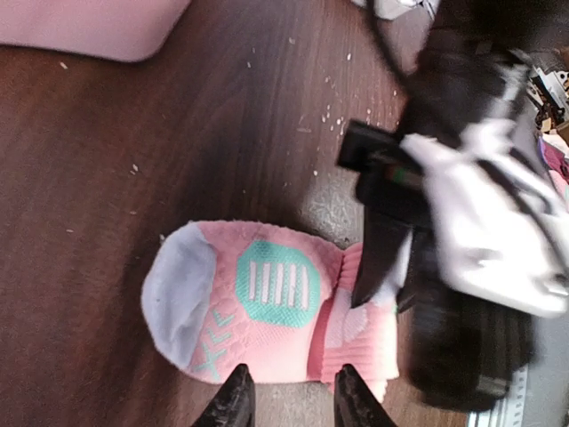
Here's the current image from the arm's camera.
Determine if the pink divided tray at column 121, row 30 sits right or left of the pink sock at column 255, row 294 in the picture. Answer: left
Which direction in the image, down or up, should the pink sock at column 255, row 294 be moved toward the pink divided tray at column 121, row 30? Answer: up
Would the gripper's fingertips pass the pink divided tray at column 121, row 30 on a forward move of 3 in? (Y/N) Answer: N
